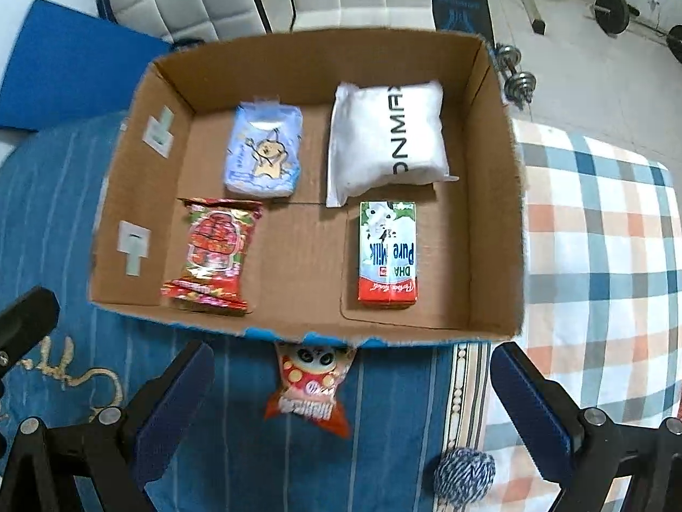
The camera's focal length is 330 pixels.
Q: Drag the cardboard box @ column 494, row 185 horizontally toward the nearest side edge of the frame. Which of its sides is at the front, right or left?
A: right
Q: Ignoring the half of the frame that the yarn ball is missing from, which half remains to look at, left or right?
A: right
